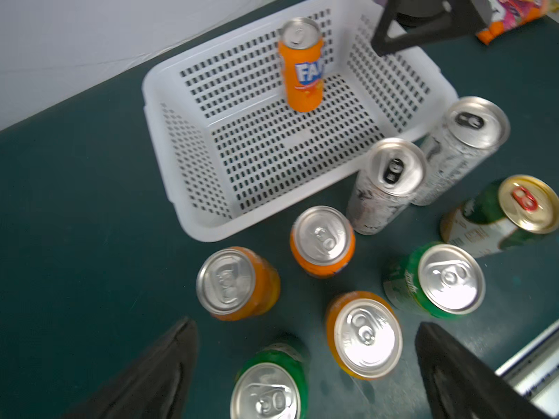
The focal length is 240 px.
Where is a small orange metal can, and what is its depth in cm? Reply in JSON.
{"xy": [322, 240], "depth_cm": 22.0}
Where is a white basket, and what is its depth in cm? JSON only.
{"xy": [245, 154], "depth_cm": 38.5}
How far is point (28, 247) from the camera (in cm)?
36.0
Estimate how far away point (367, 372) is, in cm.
18.4
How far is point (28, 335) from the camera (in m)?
0.318
